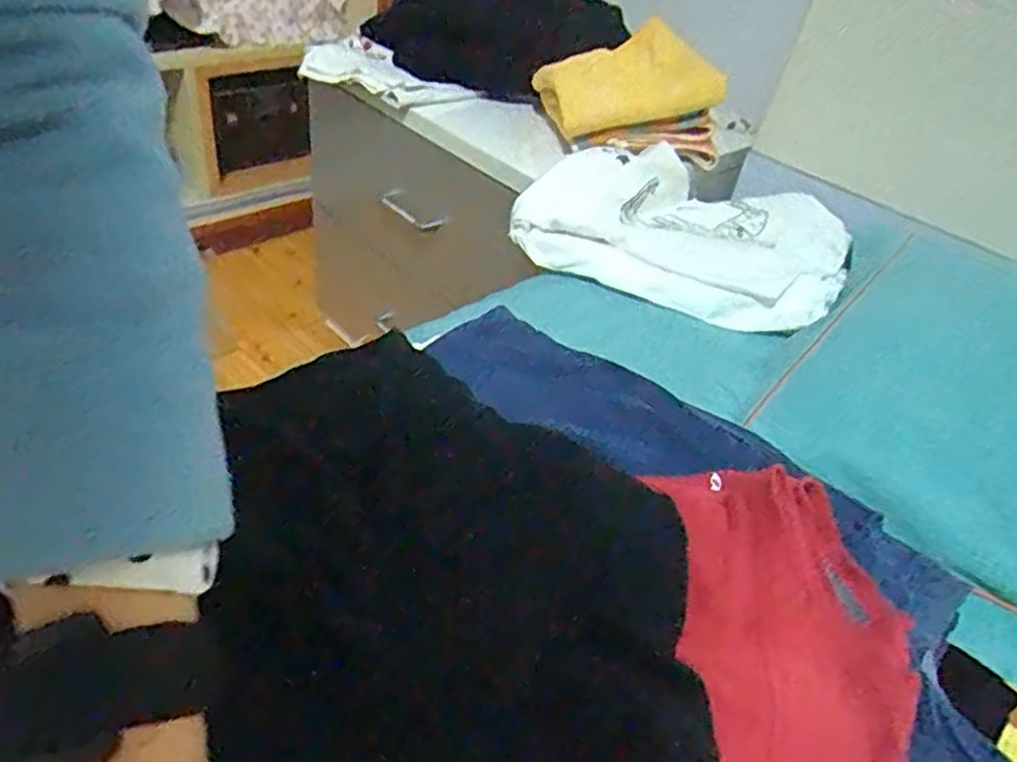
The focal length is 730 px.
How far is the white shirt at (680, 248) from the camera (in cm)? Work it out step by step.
Opposite edges: (530, 186), (843, 289)
True span ≈ 34.0 cm
Span in pixels = sqrt((843 - 530)^2 + (289 - 186)^2) = 330 px
Distance from the camera = focal length * true span / span in pixels = 730 * 34.0 / 330 = 75.2 cm
